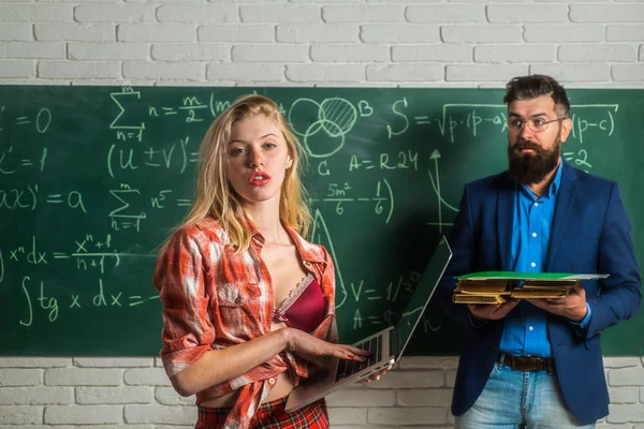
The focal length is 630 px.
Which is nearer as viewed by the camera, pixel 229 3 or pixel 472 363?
pixel 472 363

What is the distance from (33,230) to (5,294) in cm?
30

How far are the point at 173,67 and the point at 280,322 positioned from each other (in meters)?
1.64

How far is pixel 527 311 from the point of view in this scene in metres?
2.11

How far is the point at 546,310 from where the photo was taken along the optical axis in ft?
6.71

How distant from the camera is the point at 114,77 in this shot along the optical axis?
276 cm

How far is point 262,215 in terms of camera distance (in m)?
1.56

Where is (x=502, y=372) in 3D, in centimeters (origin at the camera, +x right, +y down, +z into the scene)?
(60, 53, 211)

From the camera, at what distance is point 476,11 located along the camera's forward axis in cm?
275

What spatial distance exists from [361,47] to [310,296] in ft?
4.97

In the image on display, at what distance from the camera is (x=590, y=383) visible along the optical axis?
2092 mm

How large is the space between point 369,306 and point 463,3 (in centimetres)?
138

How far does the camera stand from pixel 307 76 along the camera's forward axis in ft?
9.02

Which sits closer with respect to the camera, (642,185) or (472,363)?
(472,363)

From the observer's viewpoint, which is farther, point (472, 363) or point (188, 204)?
point (188, 204)

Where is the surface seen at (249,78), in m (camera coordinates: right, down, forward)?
(-0.32, -0.59, 2.75)

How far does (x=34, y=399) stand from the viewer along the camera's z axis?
8.99 feet

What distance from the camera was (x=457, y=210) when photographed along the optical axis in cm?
274

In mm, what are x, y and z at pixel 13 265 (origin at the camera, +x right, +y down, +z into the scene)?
(-1342, 222, 2742)

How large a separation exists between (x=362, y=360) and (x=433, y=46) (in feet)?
5.70

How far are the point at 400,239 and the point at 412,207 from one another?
149 mm
